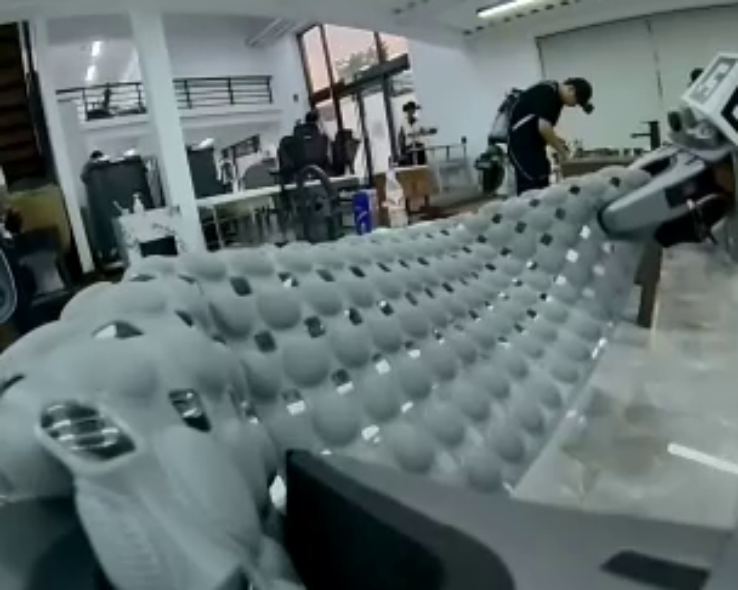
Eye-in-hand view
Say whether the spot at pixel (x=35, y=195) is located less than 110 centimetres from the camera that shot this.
no
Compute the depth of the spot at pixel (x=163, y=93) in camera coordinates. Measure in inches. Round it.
97 inches
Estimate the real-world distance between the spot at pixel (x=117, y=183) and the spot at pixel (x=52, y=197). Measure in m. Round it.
0.57 metres
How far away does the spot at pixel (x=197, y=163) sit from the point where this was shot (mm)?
2936 millimetres
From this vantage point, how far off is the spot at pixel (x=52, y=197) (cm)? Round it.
207 centimetres
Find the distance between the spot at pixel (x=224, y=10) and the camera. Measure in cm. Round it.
279 centimetres
